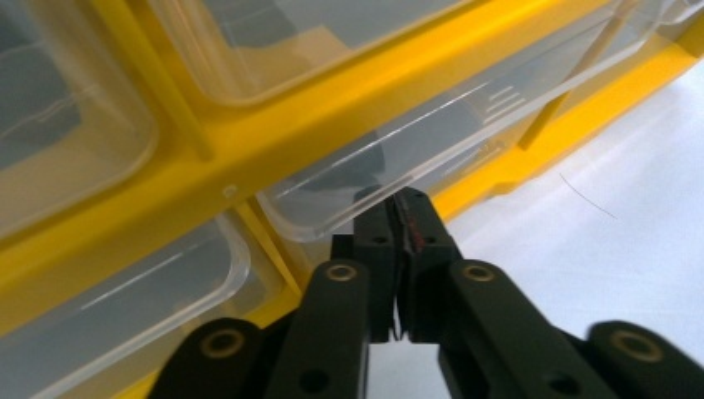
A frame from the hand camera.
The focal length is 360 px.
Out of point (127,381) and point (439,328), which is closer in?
point (439,328)

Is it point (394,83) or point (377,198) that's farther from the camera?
point (377,198)

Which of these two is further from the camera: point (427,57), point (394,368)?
point (394,368)

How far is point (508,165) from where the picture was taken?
around 0.165 m

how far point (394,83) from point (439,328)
around 0.052 m

